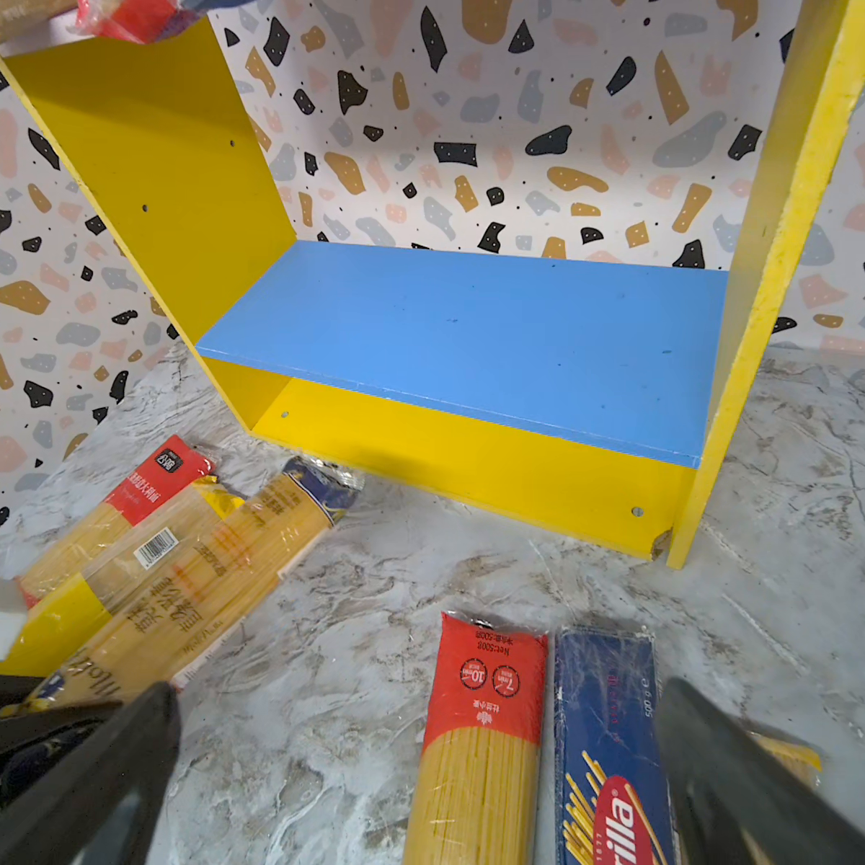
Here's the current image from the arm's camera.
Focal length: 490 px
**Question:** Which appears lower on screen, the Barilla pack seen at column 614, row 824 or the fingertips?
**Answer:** In the photo, the Barilla pack seen at column 614, row 824 appears lower than the fingertips.

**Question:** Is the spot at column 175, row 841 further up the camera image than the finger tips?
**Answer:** No.

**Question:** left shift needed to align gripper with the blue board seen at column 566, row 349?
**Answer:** no

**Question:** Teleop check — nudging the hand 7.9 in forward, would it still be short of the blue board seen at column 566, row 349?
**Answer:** yes

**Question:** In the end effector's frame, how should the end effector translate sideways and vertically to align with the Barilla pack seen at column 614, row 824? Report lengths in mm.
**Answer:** The gripper should go 118 mm right and 239 mm down.

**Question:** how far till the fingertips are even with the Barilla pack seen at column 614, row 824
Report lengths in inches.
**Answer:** 3.7 in from the fingertips.

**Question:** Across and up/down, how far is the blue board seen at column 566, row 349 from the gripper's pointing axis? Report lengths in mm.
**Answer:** Aligning the claw with the blue board seen at column 566, row 349 in the tool frame takes 127 mm right and 40 mm down.

